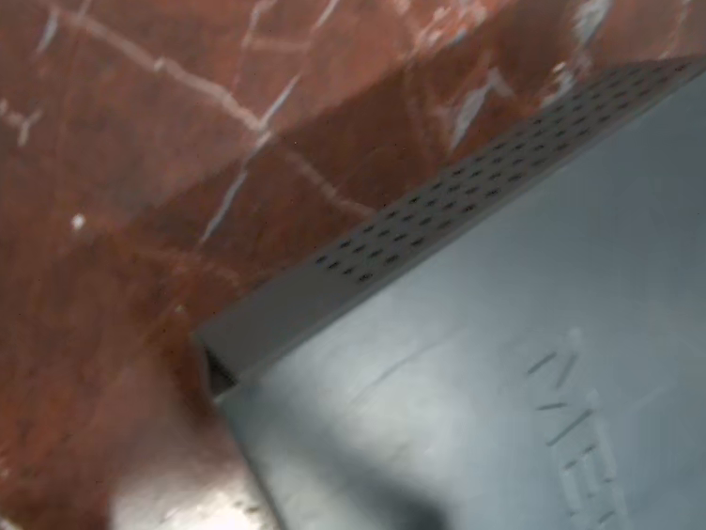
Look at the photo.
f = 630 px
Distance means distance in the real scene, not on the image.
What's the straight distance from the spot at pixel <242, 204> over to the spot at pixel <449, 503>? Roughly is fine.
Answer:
55 mm
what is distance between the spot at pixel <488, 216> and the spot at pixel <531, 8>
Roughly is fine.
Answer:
51 mm
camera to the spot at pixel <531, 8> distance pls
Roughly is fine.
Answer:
123 mm
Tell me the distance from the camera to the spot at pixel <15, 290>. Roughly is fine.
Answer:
88 mm
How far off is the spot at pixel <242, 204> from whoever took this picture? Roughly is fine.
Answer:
102 mm
